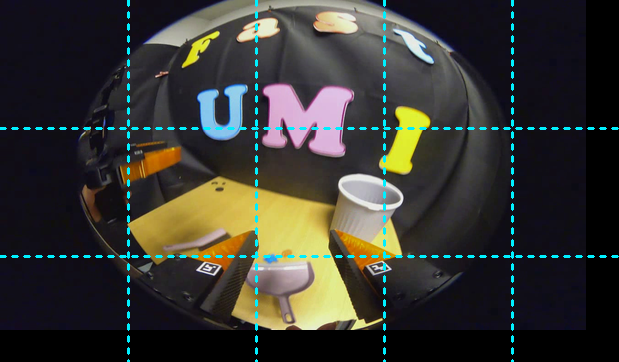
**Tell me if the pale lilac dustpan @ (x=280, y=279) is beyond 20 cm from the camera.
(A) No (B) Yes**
(B)

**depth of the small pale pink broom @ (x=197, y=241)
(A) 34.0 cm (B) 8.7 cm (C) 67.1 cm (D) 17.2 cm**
(A)

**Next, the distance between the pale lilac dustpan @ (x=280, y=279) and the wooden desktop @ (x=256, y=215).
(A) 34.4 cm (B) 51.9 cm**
(A)

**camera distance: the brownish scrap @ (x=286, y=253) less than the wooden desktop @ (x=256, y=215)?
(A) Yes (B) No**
(A)

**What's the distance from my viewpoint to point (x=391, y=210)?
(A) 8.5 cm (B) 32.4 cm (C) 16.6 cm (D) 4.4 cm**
(B)

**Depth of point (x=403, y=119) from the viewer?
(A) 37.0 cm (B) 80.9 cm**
(A)

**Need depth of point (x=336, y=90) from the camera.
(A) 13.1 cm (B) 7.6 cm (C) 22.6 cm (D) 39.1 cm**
(D)

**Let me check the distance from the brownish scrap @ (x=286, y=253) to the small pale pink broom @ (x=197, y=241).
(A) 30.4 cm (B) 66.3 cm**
(A)

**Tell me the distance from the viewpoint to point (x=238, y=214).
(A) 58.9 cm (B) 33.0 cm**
(A)

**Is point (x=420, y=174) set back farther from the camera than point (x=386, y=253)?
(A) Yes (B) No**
(A)

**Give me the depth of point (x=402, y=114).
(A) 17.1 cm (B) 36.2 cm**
(B)

